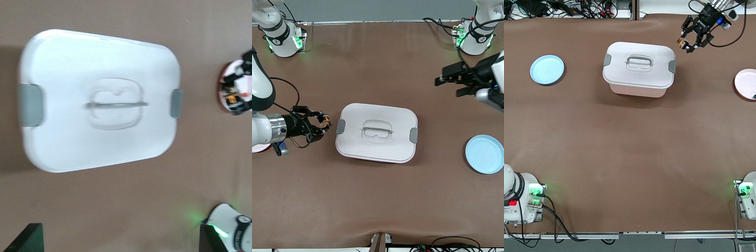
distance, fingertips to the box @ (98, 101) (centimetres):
34.6
